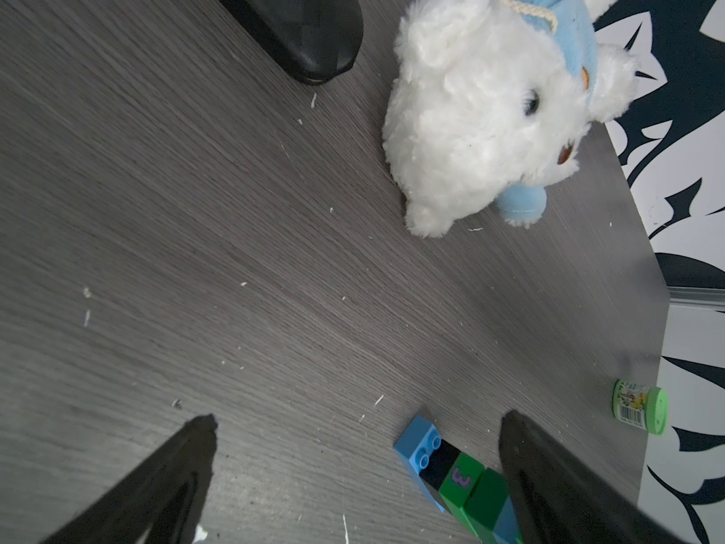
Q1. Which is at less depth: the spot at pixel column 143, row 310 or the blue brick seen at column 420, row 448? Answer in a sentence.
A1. Of the spot at pixel column 143, row 310 and the blue brick seen at column 420, row 448, the one in front from the camera's view is the spot at pixel column 143, row 310.

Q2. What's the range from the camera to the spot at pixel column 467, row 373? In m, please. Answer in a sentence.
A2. Seen from the camera, the spot at pixel column 467, row 373 lies at a depth of 0.294m.

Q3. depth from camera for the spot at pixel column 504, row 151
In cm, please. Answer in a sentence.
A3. The spot at pixel column 504, row 151 lies at roughly 17.0cm from the camera.

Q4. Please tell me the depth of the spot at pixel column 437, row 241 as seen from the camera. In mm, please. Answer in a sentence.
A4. The z-distance from the camera to the spot at pixel column 437, row 241 is 266mm.

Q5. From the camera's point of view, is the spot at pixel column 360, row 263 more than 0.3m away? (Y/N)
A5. N

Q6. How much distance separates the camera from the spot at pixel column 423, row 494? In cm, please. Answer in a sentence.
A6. The z-distance from the camera to the spot at pixel column 423, row 494 is 26.2cm.

